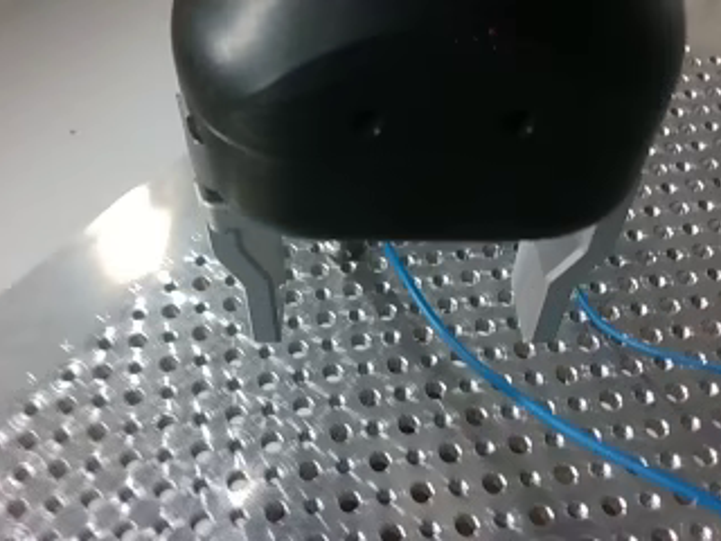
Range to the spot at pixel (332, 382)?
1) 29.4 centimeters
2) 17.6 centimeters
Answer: 1
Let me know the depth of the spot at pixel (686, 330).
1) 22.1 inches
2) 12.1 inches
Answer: 2
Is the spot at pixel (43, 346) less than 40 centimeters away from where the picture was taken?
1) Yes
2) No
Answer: 1
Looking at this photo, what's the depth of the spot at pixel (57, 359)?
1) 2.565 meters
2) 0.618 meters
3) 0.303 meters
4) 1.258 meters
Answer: 3
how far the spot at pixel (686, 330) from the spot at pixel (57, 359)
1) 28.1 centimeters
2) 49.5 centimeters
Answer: 1
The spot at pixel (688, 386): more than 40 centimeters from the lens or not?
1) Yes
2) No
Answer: 2
